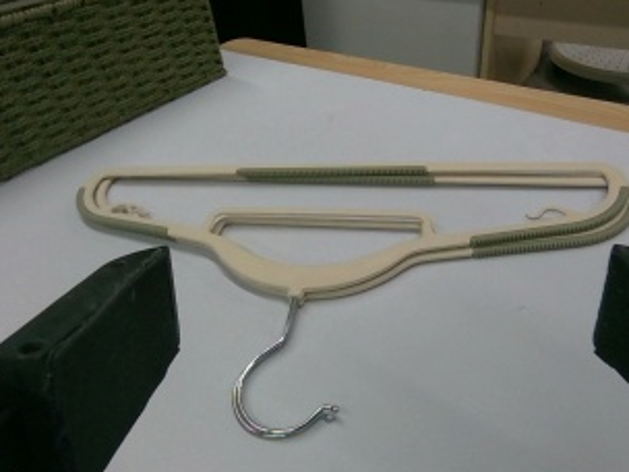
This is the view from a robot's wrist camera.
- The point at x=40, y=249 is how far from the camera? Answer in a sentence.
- The camera is 33.9 cm from the point at x=40, y=249.
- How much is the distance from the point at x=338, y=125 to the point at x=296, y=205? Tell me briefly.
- Estimated: 12.4 cm.
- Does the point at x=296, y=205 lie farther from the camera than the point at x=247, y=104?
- No.
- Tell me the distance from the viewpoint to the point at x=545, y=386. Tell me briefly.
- Roughly 20.3 cm from the viewpoint.
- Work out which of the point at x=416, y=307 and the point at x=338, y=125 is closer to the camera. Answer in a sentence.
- I'd say the point at x=416, y=307.
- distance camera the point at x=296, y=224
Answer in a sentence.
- I'd say 31.9 cm.
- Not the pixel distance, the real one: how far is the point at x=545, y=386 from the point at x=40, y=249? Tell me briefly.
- 34.1 cm
